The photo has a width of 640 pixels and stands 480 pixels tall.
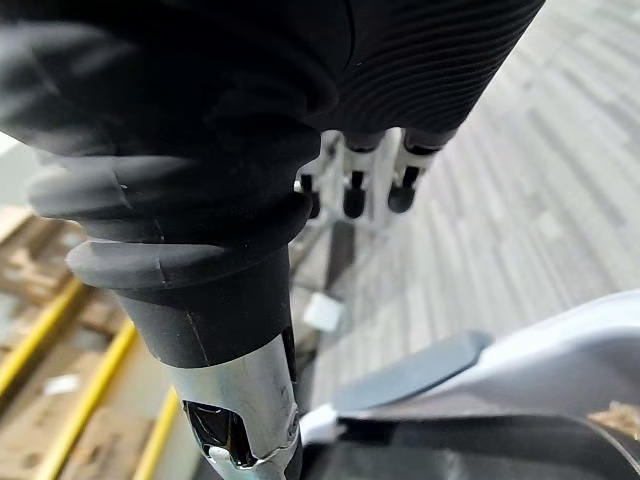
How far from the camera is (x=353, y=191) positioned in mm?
171

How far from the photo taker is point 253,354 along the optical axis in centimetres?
7.0

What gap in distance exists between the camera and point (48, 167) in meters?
0.052

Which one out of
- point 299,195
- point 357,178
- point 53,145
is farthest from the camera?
point 357,178

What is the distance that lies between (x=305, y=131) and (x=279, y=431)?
0.254 feet

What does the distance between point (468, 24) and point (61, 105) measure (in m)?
0.075

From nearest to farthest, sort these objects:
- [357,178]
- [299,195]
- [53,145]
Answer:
[53,145], [299,195], [357,178]

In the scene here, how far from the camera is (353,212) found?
0.610ft

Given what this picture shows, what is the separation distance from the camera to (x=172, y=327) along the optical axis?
0.208ft

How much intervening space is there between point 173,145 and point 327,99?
3.5cm

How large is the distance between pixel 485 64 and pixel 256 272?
2.84 inches

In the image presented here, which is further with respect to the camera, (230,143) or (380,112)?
(380,112)

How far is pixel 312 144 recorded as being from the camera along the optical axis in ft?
0.215

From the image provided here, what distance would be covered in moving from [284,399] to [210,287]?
0.040 meters

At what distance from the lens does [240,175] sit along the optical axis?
0.177 feet

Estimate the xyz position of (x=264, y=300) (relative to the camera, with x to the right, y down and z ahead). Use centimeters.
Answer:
(-1.1, 1.1, 6.7)

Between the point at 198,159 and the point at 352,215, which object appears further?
the point at 352,215

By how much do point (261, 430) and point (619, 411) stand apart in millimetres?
151

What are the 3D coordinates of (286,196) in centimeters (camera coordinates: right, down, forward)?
(-0.6, -1.2, 6.7)

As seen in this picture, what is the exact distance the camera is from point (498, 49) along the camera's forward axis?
2.67 inches

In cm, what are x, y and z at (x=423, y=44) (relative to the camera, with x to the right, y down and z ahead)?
(2.4, -4.4, 6.5)

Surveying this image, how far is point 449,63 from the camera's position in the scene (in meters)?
0.071

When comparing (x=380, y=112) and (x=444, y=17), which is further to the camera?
(x=380, y=112)
